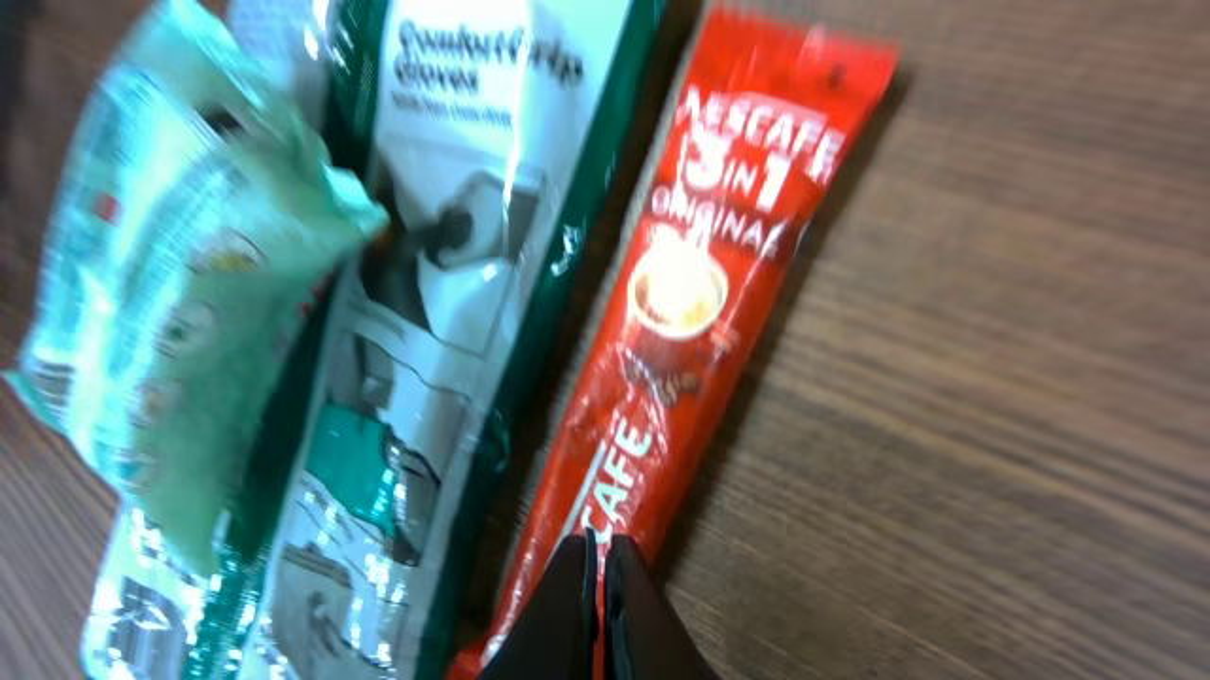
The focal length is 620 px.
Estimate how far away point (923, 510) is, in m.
0.102
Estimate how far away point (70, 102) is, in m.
0.232
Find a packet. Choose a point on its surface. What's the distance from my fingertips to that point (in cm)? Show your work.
Where the fingertips would meet: at (597, 564), depth: about 9.5 cm
Packet: at (208, 220), depth: about 11.2 cm
Forward = object depth - fingertip depth = 11.2 - 9.5 = 1.7 cm
Right of the fingertips: about -7.1 cm
Down from the fingertips: about -5.7 cm
Distance = sqrt(forward^2 + right^2 + down^2) = sqrt(1.7^2 + (-7.1)^2 + (-5.7)^2) = 9.3 cm
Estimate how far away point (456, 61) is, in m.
0.129
